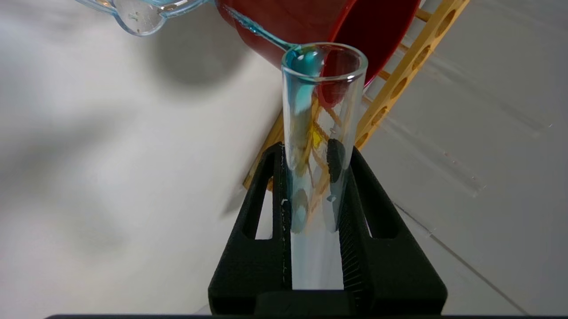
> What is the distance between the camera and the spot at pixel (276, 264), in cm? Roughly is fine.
11 cm
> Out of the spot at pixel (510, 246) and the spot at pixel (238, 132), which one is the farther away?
the spot at pixel (510, 246)
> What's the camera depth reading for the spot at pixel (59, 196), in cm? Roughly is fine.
18 cm
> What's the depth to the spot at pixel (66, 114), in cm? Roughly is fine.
15 cm
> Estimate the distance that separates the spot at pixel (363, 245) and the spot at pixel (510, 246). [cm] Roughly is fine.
40 cm
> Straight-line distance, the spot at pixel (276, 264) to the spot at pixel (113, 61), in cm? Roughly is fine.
13 cm
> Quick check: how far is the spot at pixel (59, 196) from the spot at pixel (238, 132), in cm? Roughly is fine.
15 cm
